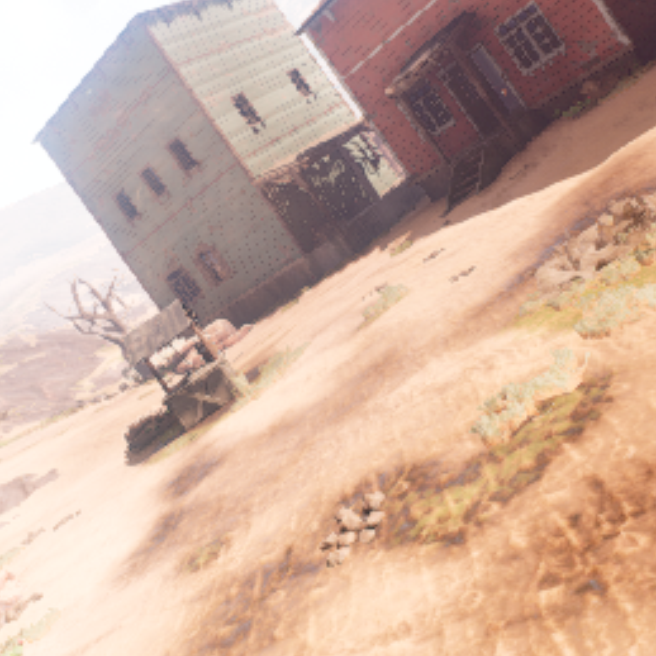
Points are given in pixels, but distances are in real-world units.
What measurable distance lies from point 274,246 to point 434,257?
13.1 metres

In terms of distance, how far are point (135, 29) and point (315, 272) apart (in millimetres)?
10627

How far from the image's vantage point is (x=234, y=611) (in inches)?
278

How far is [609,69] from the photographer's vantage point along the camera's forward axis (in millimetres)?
20557

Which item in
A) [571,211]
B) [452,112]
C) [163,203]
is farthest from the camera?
[163,203]

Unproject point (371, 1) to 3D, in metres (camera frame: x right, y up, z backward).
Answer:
(1.20, 9.84, -23.88)

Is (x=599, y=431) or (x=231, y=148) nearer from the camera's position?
(x=599, y=431)

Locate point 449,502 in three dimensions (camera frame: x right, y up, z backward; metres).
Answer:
(0.87, -1.28, -6.40)

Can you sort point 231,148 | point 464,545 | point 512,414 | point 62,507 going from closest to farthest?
point 464,545
point 512,414
point 62,507
point 231,148

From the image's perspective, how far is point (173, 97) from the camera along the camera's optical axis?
91.0ft

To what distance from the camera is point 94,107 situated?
2968 centimetres

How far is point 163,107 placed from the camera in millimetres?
28151

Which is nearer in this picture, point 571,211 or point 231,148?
point 571,211

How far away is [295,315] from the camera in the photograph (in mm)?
23176

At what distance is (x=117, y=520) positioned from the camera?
13.4m

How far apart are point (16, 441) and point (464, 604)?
30489 millimetres

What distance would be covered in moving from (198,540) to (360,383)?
10.4 ft

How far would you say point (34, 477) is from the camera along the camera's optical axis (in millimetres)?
22258

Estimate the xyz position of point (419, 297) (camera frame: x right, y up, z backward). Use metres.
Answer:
(1.43, 0.56, -13.70)

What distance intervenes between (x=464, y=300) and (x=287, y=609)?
6097 mm

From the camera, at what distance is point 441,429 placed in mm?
7975

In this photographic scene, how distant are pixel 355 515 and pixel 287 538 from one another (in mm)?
1013
